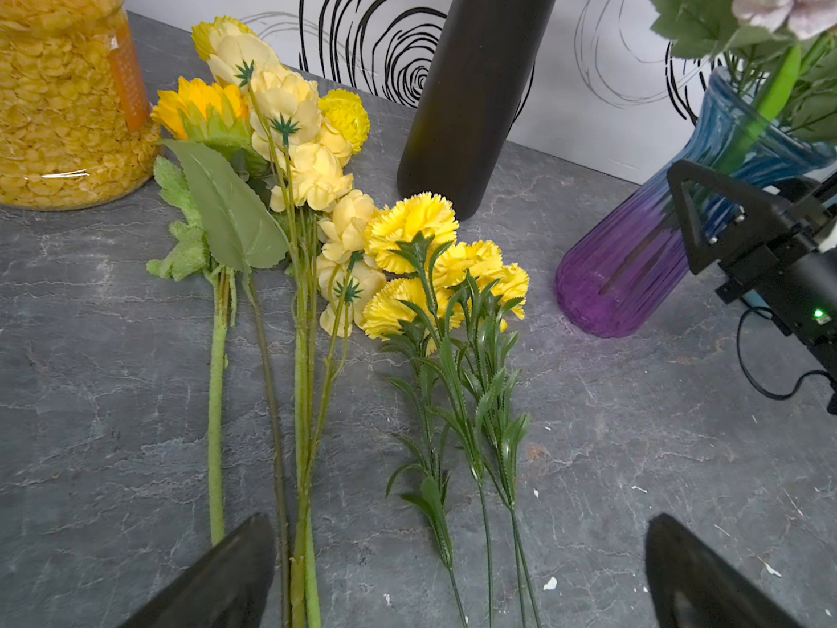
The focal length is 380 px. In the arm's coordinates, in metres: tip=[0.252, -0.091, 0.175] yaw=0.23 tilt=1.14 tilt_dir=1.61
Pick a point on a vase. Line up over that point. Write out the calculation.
Vase: pixel (623, 272)
Spot straight below the gripper: (353, 576)
Gap right in the picture ≈ 0.198 m
Gap up in the picture ≈ 0.219 m
Picture right, in the arm's axes = (cos(yaw), sin(yaw)) = (cos(0.23), sin(0.23)) = (0.974, 0.228)
Picture up, in the arm's axes = (-sin(yaw), cos(yaw)) = (-0.228, 0.974)
Move = gap right × picture right + gap up × picture up = 0.198 × (0.974, 0.228) + 0.219 × (-0.228, 0.974) = (0.143, 0.258) m
Goal = tip + move = (0.252, -0.091) + (0.143, 0.258) = (0.395, 0.167) m
Distance to move = √(0.143² + 0.258²) = 0.295 m
Lined up to begin with (within 0.02 m)? 0.295 ≥ 0.02, so no
